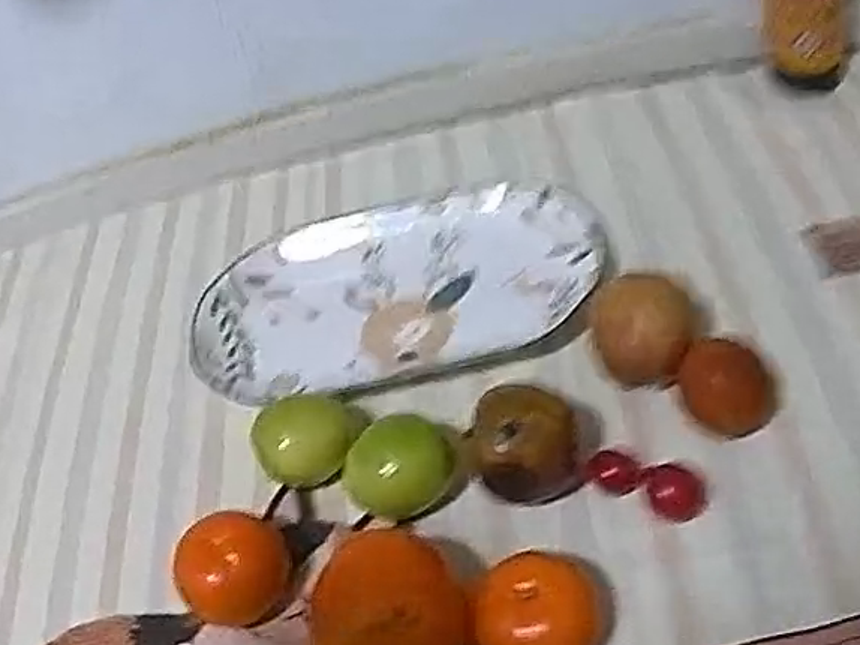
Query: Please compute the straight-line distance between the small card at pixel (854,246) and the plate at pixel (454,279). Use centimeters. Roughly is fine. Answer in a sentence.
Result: The small card at pixel (854,246) and the plate at pixel (454,279) sit about 27 cm from each other.
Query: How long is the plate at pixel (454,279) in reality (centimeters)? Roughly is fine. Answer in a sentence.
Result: The physical length of the plate at pixel (454,279) comes to roughly 28 cm.
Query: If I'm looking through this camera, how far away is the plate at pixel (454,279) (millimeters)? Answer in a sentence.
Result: Looking through the camera, the plate at pixel (454,279) is about 620 mm away.
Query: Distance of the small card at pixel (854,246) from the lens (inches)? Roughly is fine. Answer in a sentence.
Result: The depth of the small card at pixel (854,246) is 22 in.
